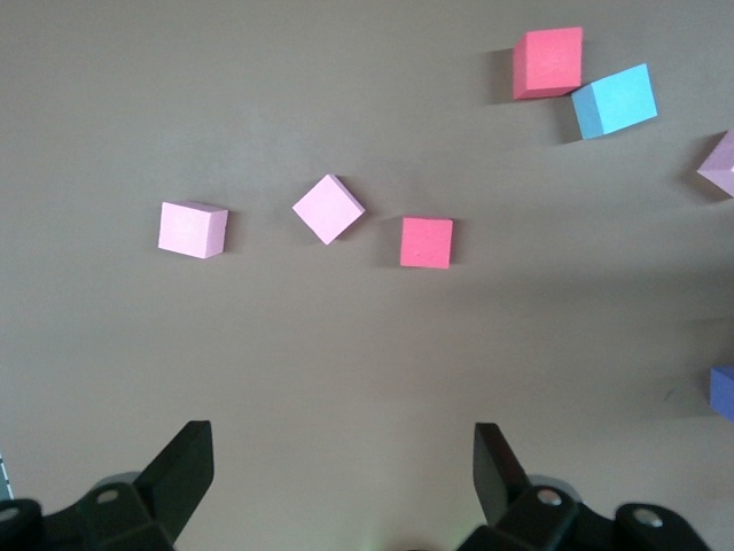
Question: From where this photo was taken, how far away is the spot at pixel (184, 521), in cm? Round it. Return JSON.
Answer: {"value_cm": 13}

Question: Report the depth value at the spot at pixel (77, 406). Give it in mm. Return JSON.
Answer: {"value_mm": 697}

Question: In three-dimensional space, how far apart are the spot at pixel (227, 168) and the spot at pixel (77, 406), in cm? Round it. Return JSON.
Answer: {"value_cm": 45}

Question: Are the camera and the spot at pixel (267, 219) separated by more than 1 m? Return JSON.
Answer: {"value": false}

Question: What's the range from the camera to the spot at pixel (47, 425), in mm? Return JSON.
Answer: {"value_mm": 708}

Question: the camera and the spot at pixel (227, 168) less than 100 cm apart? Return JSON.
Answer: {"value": true}

